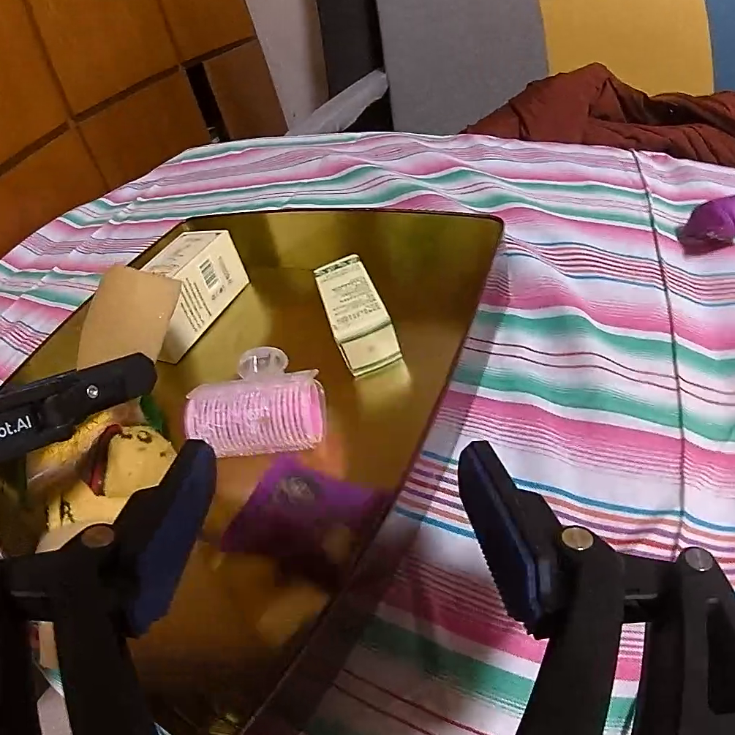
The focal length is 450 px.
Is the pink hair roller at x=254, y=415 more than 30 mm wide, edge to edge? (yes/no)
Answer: yes
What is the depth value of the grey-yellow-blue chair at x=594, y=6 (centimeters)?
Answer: about 61.4 cm
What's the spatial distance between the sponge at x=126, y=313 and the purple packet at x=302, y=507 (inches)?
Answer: about 5.0 in
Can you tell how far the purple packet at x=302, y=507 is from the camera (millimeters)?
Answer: about 191 mm
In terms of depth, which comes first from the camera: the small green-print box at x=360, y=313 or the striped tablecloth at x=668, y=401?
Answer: the striped tablecloth
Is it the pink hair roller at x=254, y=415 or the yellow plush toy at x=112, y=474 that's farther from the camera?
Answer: the pink hair roller
